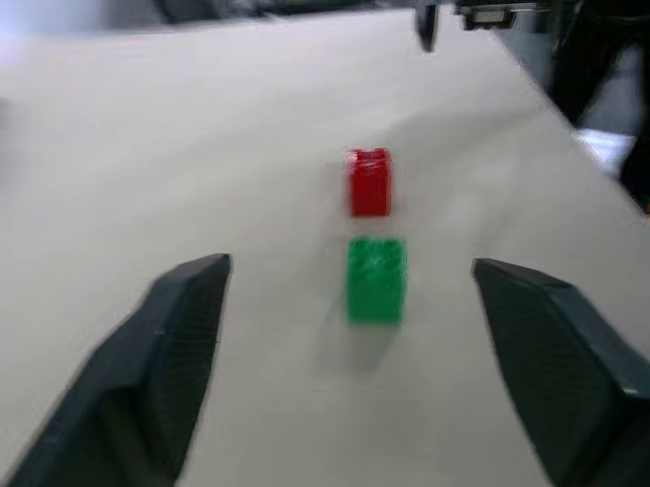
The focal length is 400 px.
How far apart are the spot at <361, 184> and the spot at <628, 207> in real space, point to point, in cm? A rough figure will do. 20 cm.
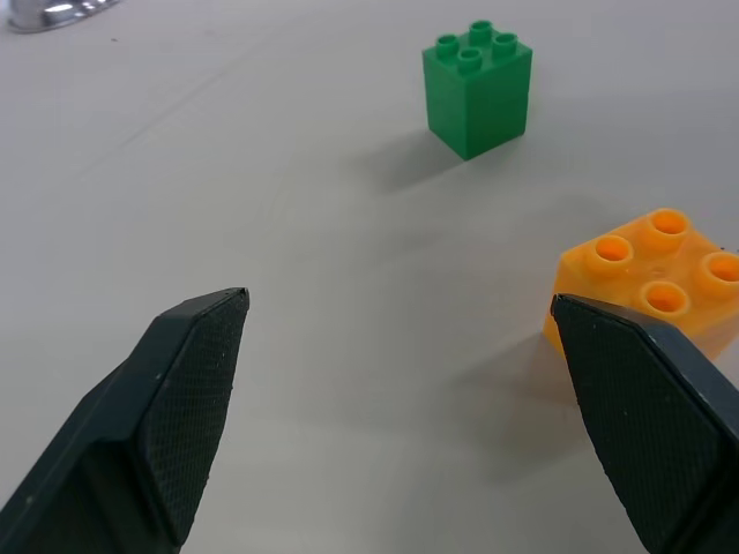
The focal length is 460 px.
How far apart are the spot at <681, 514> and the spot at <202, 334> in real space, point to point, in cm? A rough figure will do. 8 cm.
